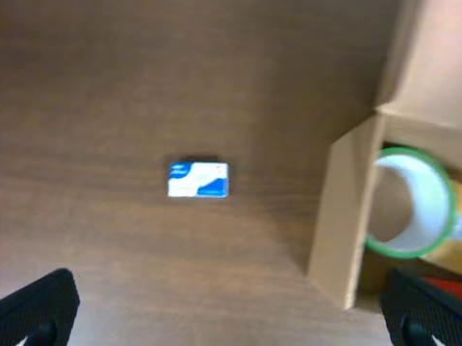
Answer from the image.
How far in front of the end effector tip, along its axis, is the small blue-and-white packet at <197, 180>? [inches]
about 7.3 inches
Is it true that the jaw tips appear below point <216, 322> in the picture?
no
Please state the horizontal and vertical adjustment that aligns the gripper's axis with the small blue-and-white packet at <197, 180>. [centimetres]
left: 3.3 centimetres / down: 6.1 centimetres
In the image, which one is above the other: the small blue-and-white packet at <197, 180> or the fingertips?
the small blue-and-white packet at <197, 180>
